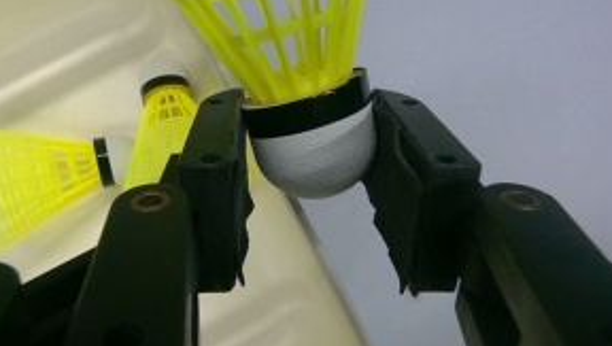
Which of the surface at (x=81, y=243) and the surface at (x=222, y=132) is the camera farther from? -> the surface at (x=81, y=243)
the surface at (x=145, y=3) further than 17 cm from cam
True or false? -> true
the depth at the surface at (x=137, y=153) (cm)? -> 22.2 cm
